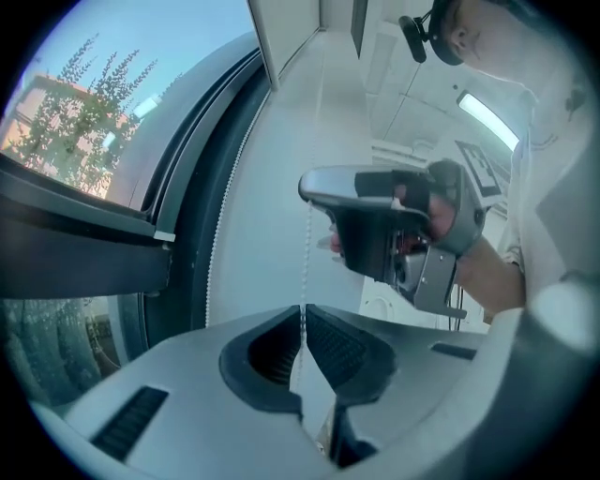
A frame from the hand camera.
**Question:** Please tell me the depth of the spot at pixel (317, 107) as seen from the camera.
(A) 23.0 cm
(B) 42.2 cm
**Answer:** (A) 23.0 cm

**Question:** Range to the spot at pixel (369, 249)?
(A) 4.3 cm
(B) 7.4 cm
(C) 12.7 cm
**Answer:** (C) 12.7 cm

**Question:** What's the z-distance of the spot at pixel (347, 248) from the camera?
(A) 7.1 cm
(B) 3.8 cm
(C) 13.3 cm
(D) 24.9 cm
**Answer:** (C) 13.3 cm

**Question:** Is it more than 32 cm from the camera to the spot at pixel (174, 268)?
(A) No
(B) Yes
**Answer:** (A) No

